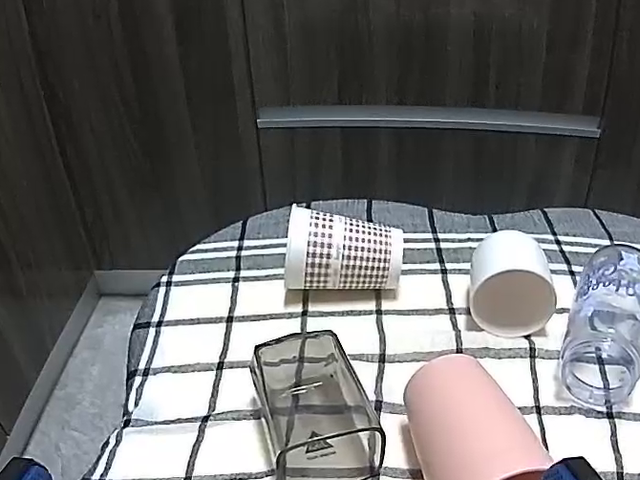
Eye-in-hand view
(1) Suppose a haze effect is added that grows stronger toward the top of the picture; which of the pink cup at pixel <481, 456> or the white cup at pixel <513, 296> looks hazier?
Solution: the white cup
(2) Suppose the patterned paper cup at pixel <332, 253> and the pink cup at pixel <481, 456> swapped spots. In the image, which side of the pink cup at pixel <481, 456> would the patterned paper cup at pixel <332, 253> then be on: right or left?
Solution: right
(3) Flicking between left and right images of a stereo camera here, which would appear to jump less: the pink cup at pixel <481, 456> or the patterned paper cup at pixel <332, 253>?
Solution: the patterned paper cup
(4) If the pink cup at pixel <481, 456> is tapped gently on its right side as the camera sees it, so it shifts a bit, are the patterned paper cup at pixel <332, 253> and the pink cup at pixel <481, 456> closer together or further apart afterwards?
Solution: closer together
